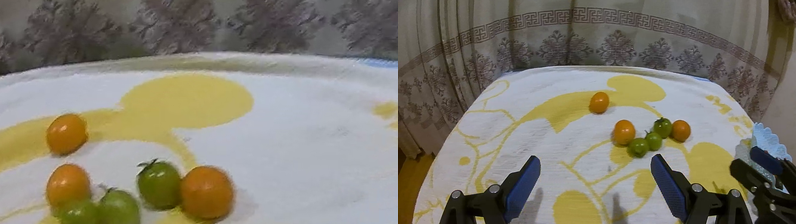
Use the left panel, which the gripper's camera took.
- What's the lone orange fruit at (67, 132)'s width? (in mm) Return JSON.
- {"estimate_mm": 42}
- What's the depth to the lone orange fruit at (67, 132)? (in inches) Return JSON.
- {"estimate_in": 13.4}
